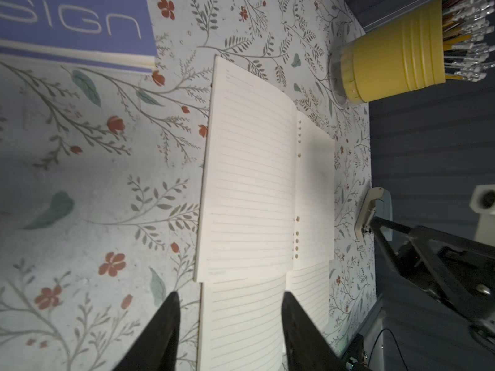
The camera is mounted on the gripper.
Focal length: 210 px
Q1. Which half of the photo should I crop off to keep the notebook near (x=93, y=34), right or left?
A1. Right.

Q2. Would an arrow drawn from the gripper pointing toward the notebook aim to the right or left?
A2. Left.

